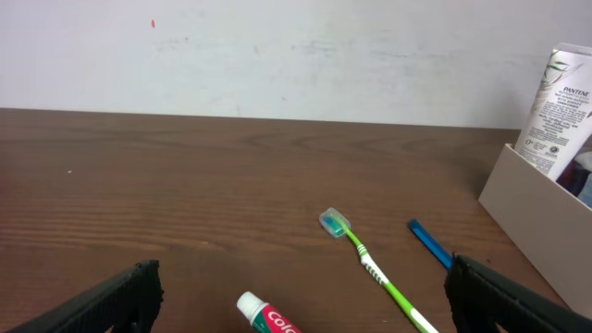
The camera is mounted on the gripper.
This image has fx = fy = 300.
Need to know if pixel 341,31 is further from the camera than pixel 210,228. Yes or no?
yes
Which of pixel 463,88 and pixel 206,18 is the camera farther from? Use a full sentence.
Seen from the camera, of pixel 463,88 and pixel 206,18 the further one is pixel 463,88.
How far does the camera sit from pixel 112,37? Round it. Use a full sentence.
Pixel 112,37 appears at a camera distance of 51 centimetres.
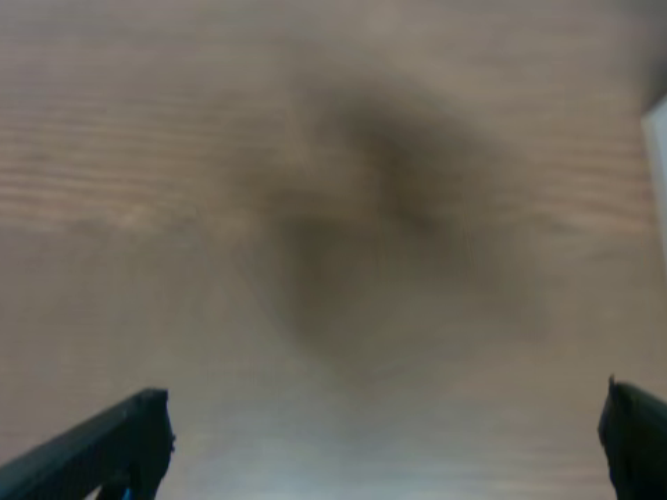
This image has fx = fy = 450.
Need to know if pixel 192,384 is further from the camera than pixel 317,138. Yes or no?
no
How far does the camera sit from pixel 505,414? Round it. Use a full sentence.
Pixel 505,414 appears at a camera distance of 26 centimetres.
